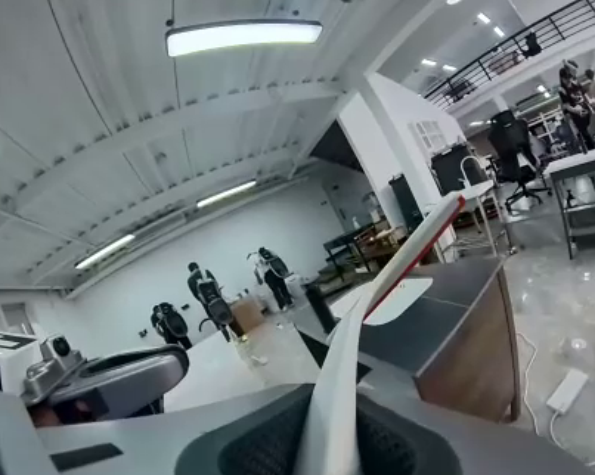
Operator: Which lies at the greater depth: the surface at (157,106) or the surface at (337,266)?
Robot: surface at (337,266)
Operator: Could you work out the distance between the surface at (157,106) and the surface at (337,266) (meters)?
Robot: 3.56
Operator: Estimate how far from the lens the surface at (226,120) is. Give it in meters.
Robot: 2.84
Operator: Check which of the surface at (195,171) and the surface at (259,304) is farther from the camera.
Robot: surface at (259,304)
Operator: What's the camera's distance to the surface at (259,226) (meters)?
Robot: 5.36
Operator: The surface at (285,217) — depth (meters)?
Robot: 5.55
